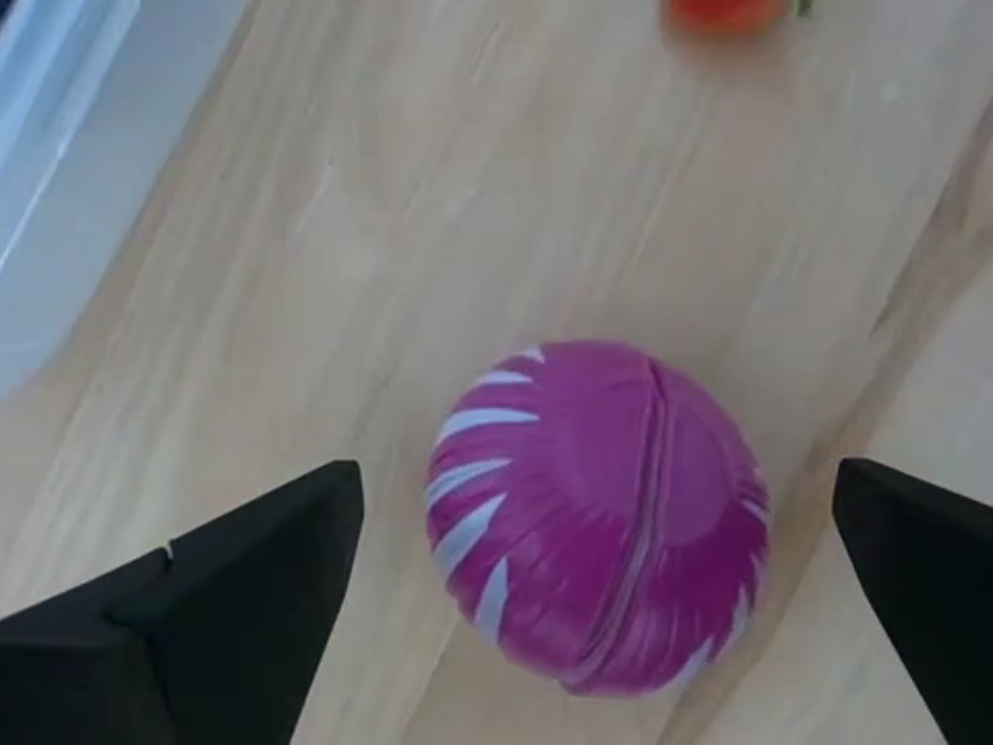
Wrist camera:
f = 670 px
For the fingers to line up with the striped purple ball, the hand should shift 0.002 metres to the left.
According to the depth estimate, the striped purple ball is 0.093 metres from the camera.
